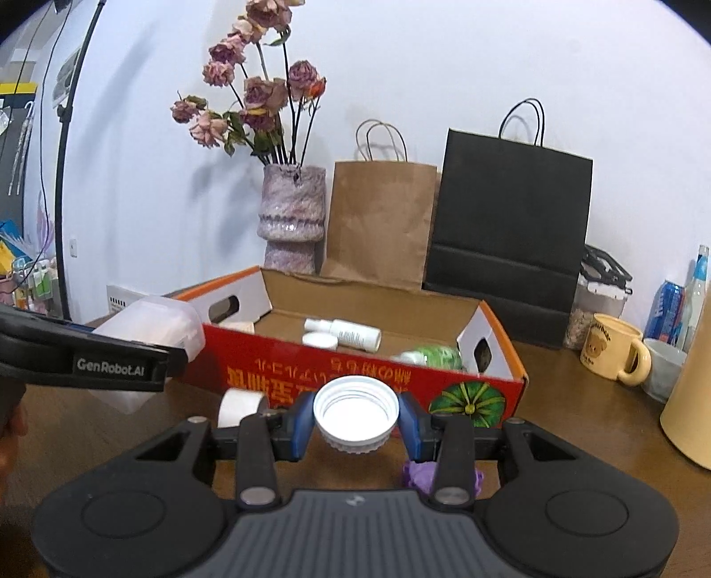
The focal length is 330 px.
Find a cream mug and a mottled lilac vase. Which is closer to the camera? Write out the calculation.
Cream mug: at (613, 346), depth ≈ 38.1 cm
Mottled lilac vase: at (292, 211), depth ≈ 57.9 cm
Depths: 38.1 < 57.9
Closer: cream mug
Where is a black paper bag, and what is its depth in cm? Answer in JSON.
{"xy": [509, 229], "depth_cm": 47.3}
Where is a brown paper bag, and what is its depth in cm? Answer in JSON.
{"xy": [381, 201], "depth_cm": 57.9}
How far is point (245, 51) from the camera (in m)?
0.612
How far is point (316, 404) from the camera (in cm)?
13.8
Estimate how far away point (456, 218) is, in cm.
49.9
